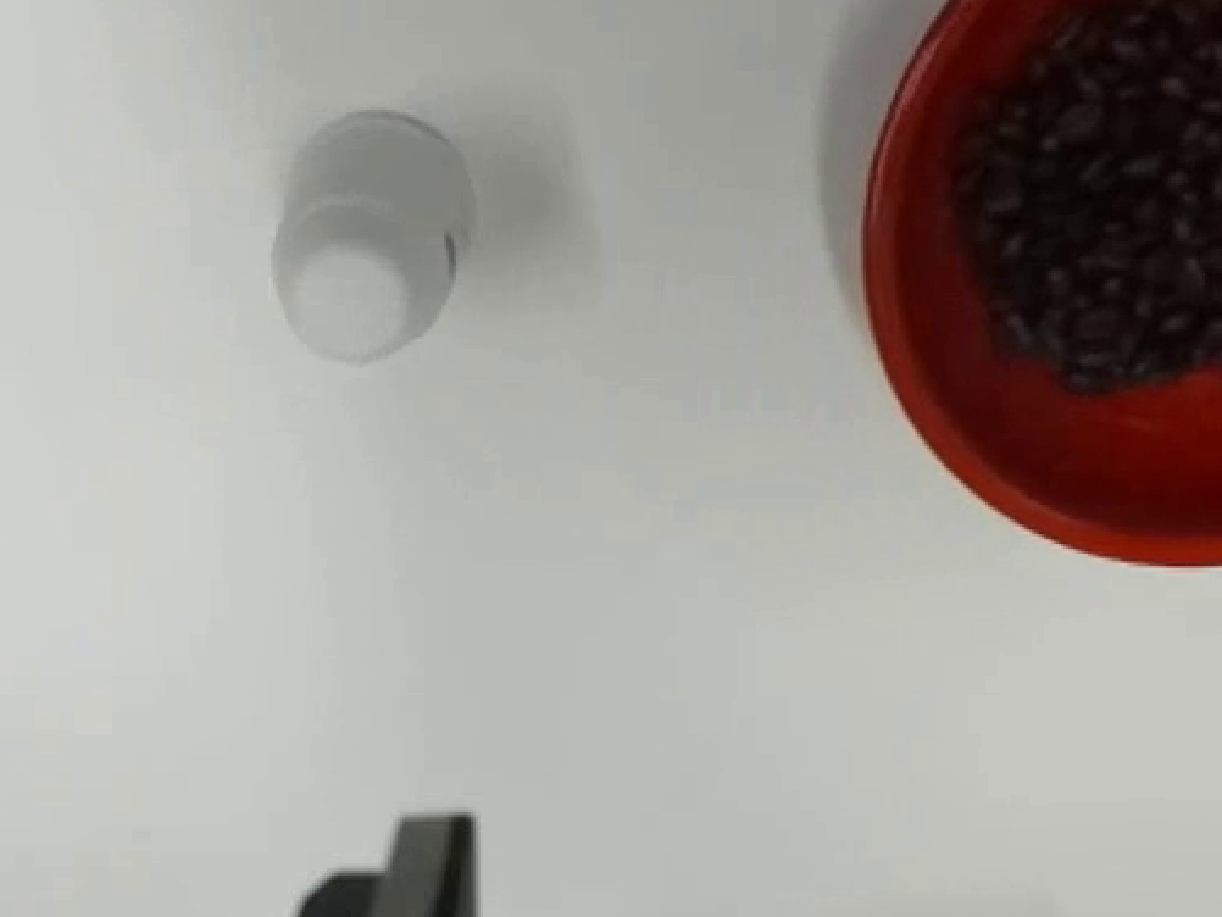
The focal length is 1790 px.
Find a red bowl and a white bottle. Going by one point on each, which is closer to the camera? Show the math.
Red bowl: at (1211, 471), depth ≈ 42.9 cm
White bottle: at (376, 196), depth ≈ 37.6 cm
Compare the depths: 37.6 < 42.9
Closer to the camera: white bottle
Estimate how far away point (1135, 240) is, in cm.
41.7
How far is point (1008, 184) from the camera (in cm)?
41.3
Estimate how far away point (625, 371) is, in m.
0.455
